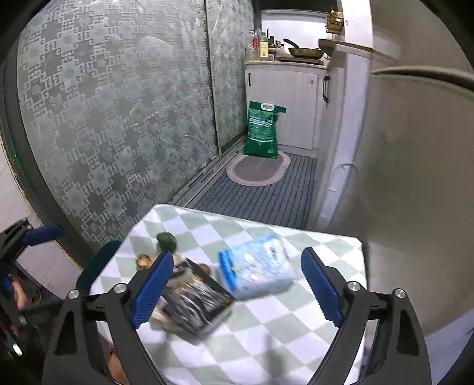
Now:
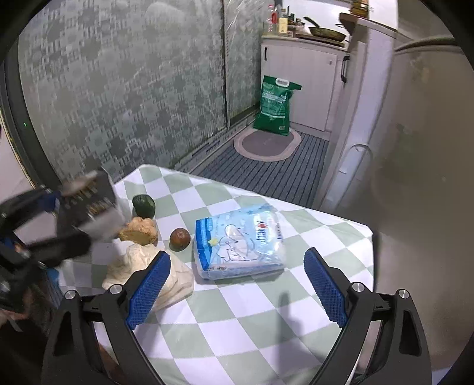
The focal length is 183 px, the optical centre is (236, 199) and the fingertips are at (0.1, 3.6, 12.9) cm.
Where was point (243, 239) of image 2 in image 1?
[260, 264]
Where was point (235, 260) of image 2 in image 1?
[255, 280]
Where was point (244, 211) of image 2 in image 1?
[257, 241]
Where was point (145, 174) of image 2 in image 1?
[161, 214]
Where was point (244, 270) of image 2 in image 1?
[263, 287]
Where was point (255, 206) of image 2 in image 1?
[265, 236]
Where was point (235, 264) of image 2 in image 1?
[255, 283]
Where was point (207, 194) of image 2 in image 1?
[221, 229]
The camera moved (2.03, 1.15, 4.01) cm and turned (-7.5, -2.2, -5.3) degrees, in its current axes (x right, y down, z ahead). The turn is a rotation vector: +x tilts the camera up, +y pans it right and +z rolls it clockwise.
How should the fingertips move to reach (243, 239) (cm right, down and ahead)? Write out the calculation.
Match in image 1: (260, 264)
Lens distortion: too large to triangulate
Estimated depth: about 14.3 cm
Right of the camera = (x - centre x) * depth / focal length = (243 - 236) * 14.3 / 183 = 0.5 cm
Down from the camera = (y - centre y) * depth / focal length = (239 - 199) * 14.3 / 183 = 3.1 cm
From the fingertips = (right, down, depth) - fingertips = (0.5, 3.1, 14.3) - (0.1, 3.6, 12.9) = (0.4, -0.5, 1.4) cm
If I closed now, would that point be between the fingertips? maybe
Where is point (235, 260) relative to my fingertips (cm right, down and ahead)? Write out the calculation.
Match in image 1: (255, 280)
Lens distortion: too large to triangulate
Estimated depth: about 13.6 cm
Right of the camera: about -0.1 cm
Down from the camera: about 4.7 cm
From the fingertips = (right, down, depth) - fingertips = (-0.1, 4.7, 13.6) - (0.1, 3.6, 12.9) = (-0.2, 1.1, 0.7) cm
If I closed now, would that point be between the fingertips? maybe
